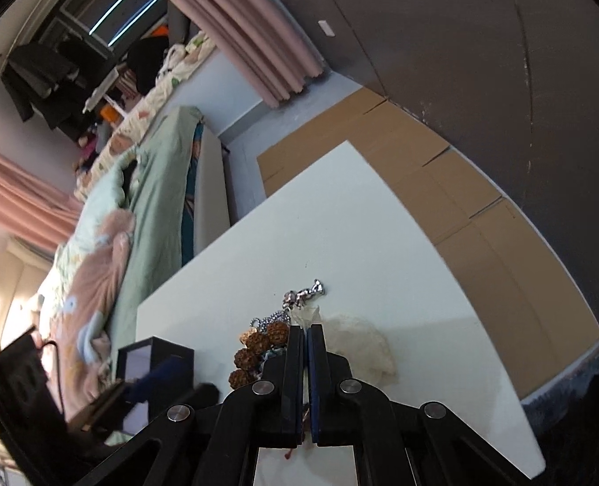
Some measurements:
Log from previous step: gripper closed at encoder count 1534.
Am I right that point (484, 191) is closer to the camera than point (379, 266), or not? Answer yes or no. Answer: No
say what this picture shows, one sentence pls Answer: A black gripper is over a white table, closed near a beaded bracelet with a silver charm and a crumpled translucent bag, in a bedroom.
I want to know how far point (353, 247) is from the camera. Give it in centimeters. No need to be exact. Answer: 23
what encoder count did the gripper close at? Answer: It closed at encoder count 1534.
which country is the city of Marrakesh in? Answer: Marrakesh is in Morocco.
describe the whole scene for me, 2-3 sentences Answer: The view is tilted, with a black gripper reaching over a white tabletop that holds brown textured beads, silver-colored metal pieces and a pale crumpled bag. A bed with green and pink bedding and pink curtains are on the left. Flattened cardboard lies on the floor to the right, beside a dark panelled surface.
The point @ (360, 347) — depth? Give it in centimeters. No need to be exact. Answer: 17
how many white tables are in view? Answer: There is one white table.
